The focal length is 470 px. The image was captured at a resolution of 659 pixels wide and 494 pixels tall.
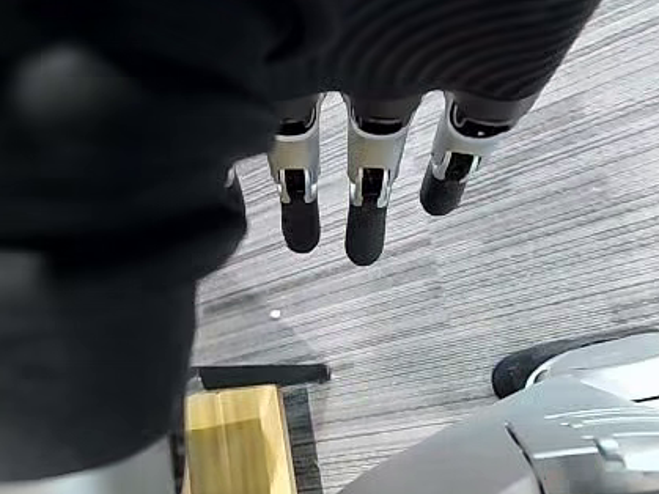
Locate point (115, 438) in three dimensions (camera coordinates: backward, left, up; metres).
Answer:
(-0.051, 0.023, -0.021)

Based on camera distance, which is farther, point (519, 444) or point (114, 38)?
point (519, 444)

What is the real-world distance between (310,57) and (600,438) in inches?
3.23

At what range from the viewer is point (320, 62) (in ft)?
0.217

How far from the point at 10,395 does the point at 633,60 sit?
0.646 m

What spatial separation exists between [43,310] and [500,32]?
0.071m

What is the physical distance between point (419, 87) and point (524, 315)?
51.1cm

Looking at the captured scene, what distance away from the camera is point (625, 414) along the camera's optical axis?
0.133 m

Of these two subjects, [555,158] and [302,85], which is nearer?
[302,85]

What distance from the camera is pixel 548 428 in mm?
86

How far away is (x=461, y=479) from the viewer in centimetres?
7.7

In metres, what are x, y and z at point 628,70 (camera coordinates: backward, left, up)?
(-0.533, -0.328, 0.194)

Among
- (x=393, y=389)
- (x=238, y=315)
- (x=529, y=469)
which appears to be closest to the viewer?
(x=529, y=469)

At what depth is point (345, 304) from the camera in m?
0.652

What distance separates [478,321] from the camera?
564 mm

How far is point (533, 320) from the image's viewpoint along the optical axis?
1.755 feet

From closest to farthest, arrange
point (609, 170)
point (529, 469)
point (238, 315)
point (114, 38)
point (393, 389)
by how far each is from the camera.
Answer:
point (114, 38) < point (529, 469) < point (609, 170) < point (393, 389) < point (238, 315)

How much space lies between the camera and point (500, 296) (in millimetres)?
557

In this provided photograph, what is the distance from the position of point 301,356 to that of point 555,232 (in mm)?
369

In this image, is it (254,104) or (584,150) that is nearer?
(254,104)

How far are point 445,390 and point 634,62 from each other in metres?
0.425

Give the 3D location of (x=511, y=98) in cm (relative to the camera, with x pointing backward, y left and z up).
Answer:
(-11.0, -4.1, 3.4)

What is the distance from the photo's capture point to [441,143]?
16.0cm
